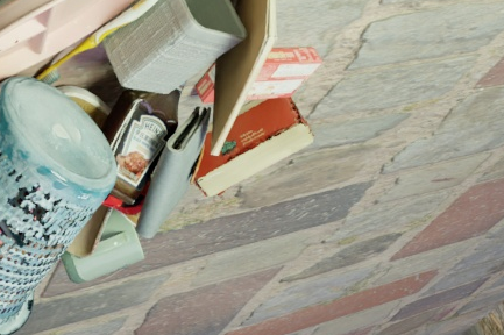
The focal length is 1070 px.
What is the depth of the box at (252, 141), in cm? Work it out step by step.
Edges: (192, 180), (304, 119)
Physical size ≈ 16.9 cm
Size in pixels = sqrt((304 - 192)^2 + (180 - 119)^2) = 128 px
Depth = focal length * physical size / size in pixels = 1070 * 16.9 / 128 = 141.3 cm
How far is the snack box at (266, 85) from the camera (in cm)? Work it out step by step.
Edges: (195, 85), (321, 64)
Physical size ≈ 15.7 cm
Size in pixels = sqrt((321 - 195)^2 + (85 - 64)^2) = 128 px
Depth = focal length * physical size / size in pixels = 1070 * 15.7 / 128 = 131.2 cm
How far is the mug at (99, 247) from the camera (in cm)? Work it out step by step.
Edges: (62, 259), (135, 227)
Physical size ≈ 10.9 cm
Size in pixels = sqrt((135 - 62)^2 + (259 - 227)^2) = 80 px
Depth = focal length * physical size / size in pixels = 1070 * 10.9 / 80 = 145.8 cm
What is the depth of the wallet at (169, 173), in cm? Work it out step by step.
Edges: (202, 106), (144, 239)
Physical size ≈ 16.1 cm
Size in pixels = sqrt((202 - 144)^2 + (239 - 106)^2) = 145 px
Depth = focal length * physical size / size in pixels = 1070 * 16.1 / 145 = 118.8 cm
